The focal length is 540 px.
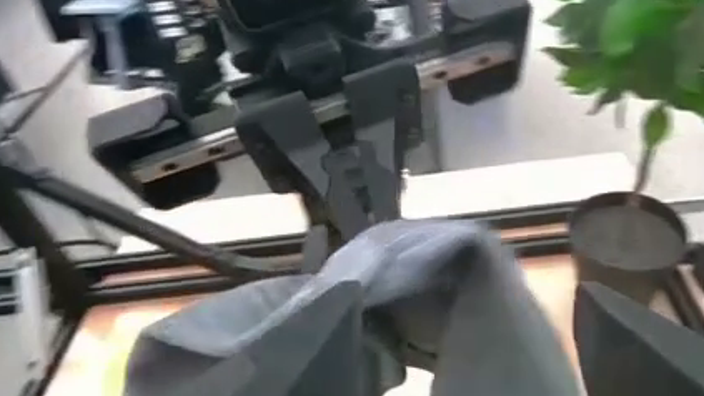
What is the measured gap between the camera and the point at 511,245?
2.206 ft

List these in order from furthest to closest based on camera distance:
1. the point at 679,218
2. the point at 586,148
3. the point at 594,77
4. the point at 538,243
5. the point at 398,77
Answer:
the point at 586,148 → the point at 538,243 → the point at 679,218 → the point at 594,77 → the point at 398,77

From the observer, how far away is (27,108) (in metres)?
3.387

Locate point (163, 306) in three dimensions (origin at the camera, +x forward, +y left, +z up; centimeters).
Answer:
(72.9, 24.1, -14.2)

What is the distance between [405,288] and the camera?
144mm

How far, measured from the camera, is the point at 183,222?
2.792 feet

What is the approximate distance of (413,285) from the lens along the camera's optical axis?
0.143 meters

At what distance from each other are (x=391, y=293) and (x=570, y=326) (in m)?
0.501

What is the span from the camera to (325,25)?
0.235 meters

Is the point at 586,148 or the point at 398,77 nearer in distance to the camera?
the point at 398,77

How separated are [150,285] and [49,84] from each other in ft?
10.575

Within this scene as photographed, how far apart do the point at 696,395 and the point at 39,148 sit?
339.1 cm

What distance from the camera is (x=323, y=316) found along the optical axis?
8.6cm

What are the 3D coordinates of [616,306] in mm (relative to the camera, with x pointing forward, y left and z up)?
(85, -44, -18)

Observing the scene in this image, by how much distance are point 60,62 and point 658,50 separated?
3899 millimetres

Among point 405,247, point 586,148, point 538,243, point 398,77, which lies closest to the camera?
point 405,247

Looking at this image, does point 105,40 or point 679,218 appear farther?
point 105,40

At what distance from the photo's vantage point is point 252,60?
0.238m

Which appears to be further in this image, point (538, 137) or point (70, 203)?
point (538, 137)

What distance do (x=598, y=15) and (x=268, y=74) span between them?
8.68 inches

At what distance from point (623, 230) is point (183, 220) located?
62.0 cm

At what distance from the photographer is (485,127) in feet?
8.022

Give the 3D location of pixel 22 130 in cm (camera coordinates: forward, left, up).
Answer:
(321.9, 179.5, 36.5)
